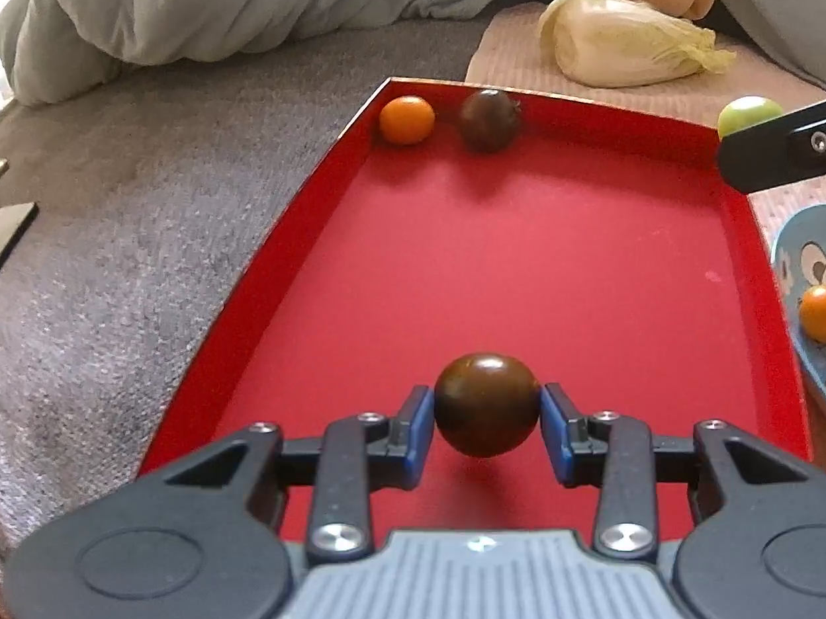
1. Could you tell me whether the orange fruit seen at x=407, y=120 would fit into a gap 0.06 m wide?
Yes.
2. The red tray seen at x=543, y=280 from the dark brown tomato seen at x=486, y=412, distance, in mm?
Approx. 112 mm.
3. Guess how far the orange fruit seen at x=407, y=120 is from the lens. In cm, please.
Approx. 30.4 cm.
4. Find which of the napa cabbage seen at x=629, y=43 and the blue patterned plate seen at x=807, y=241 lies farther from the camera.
The napa cabbage.
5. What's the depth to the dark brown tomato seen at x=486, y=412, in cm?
Approx. 14.6 cm.
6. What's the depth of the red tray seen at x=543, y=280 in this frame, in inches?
Approx. 9.7 in.
